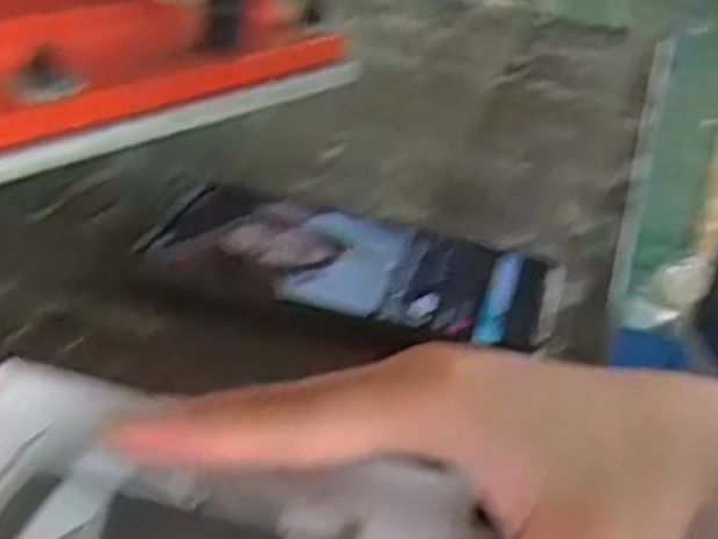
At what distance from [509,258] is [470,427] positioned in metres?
0.15

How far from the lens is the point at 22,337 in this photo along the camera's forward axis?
1.103 feet

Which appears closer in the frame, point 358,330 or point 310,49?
point 358,330

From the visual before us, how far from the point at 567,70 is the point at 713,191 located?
68.2 cm

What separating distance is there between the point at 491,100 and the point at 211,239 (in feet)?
0.93

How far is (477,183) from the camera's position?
1.542ft

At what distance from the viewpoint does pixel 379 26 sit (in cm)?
73.3

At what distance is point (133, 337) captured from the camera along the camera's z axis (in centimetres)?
34.6

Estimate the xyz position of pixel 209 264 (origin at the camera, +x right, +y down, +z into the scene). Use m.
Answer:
(-0.061, -0.002, 0.373)

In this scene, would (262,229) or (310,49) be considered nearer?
(262,229)

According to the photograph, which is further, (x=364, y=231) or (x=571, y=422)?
(x=364, y=231)

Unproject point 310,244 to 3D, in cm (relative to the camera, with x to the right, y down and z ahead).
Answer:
(-2.0, -1.0, 38.0)

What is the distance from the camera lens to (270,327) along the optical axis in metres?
0.35

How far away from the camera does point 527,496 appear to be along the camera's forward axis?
234mm

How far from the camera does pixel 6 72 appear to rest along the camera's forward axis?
35.1cm

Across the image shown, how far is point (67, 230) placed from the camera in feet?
1.32

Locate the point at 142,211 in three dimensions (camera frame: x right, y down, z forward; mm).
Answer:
(-95, -25, 402)

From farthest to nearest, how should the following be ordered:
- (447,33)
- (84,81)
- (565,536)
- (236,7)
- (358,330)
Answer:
(447,33), (236,7), (84,81), (358,330), (565,536)

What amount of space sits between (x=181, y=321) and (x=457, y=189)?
179 millimetres

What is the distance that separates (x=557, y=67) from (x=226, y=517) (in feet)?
1.59

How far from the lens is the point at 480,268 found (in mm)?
368

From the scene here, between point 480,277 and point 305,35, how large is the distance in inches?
6.89

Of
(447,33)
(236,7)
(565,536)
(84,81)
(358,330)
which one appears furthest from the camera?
(447,33)
